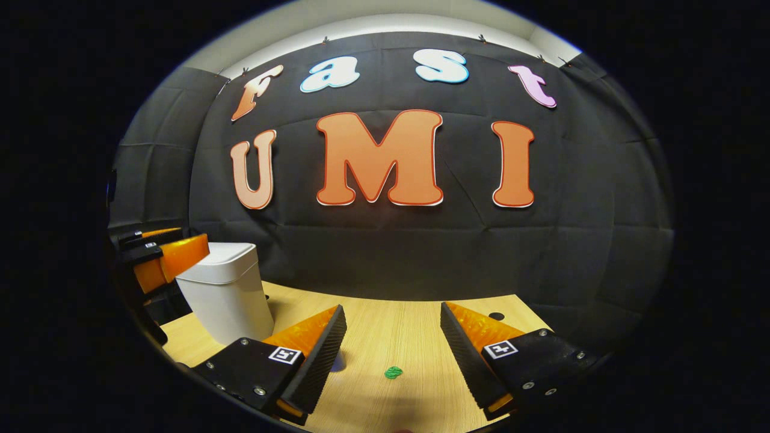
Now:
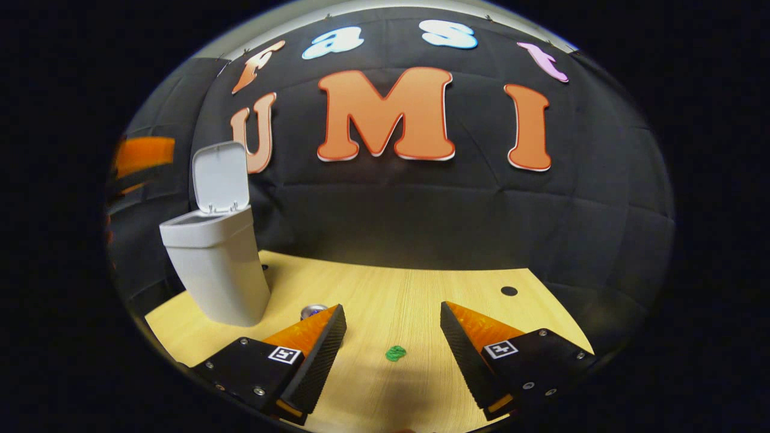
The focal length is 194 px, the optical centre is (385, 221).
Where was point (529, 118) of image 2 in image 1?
[514, 157]
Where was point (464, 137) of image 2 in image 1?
[452, 182]
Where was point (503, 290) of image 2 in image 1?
[491, 315]
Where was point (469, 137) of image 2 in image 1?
[456, 182]
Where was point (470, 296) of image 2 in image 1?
hidden
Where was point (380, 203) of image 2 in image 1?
[375, 243]
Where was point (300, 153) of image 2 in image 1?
[300, 194]
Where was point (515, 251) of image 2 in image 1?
[502, 281]
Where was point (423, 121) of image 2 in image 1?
[414, 169]
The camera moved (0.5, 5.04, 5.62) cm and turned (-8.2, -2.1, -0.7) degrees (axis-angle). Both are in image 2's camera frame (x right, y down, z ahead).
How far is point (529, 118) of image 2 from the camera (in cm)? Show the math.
Match in image 1: (514, 157)
Lens distortion: too large to triangulate
Estimated depth ≈ 35.8 cm
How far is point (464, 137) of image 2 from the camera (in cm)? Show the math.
Match in image 1: (452, 182)
Lens distortion: too large to triangulate
Estimated depth ≈ 42.9 cm
